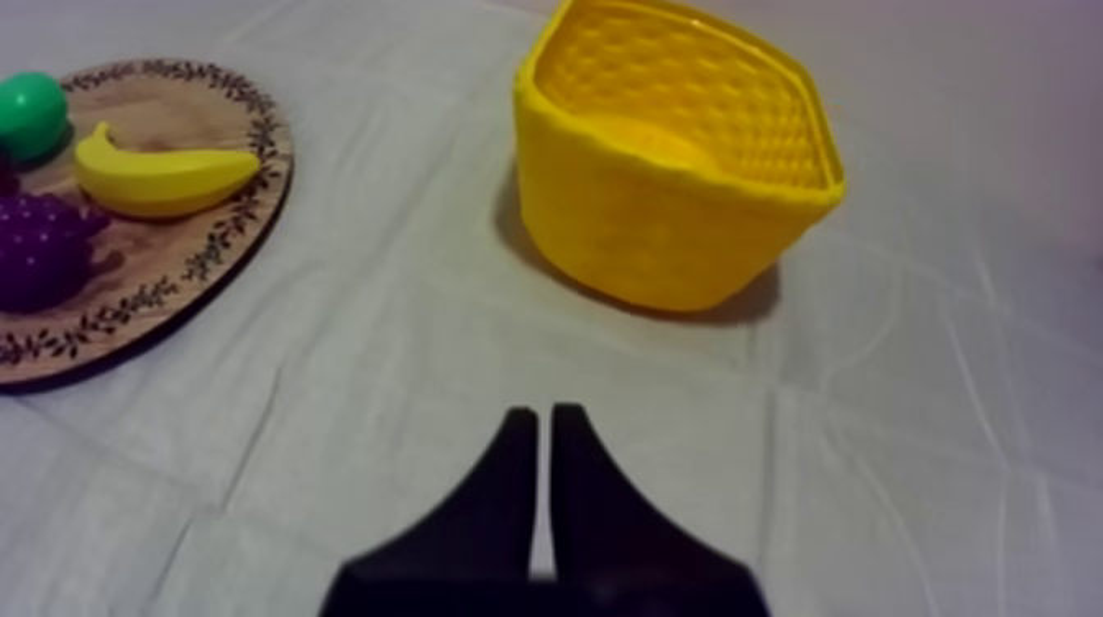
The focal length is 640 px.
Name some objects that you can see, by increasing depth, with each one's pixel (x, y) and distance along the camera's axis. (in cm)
1. purple toy grapes: [45, 246], 23.5 cm
2. round wooden board: [150, 278], 27.9 cm
3. yellow toy banana: [125, 182], 28.6 cm
4. yellow plastic basket: [668, 155], 46.0 cm

